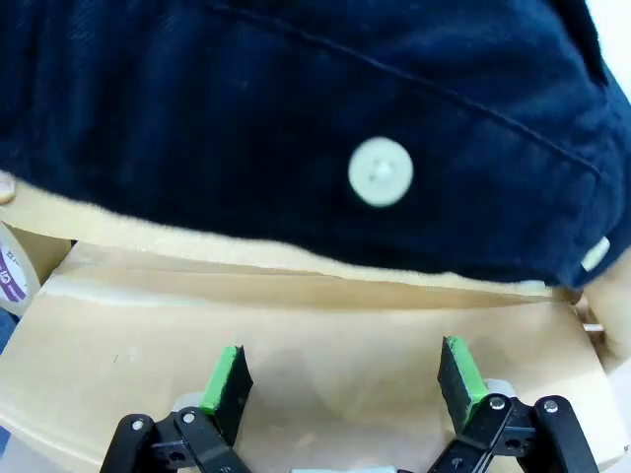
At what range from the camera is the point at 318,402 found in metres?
0.198

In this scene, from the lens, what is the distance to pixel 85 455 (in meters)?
0.175

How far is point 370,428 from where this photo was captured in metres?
0.182

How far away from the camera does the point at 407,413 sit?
18.6 cm

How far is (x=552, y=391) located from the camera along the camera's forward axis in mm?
179

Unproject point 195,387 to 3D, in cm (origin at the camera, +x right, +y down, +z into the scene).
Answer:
(-7.6, 9.3, 20.6)

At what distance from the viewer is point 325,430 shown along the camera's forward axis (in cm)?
18.3

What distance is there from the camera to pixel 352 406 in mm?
194

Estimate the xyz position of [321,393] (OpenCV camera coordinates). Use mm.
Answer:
(4, 92, 203)

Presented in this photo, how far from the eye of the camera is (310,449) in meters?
0.173

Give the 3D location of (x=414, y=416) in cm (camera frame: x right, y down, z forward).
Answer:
(5.7, 10.0, 18.4)

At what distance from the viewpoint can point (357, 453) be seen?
17.5 cm
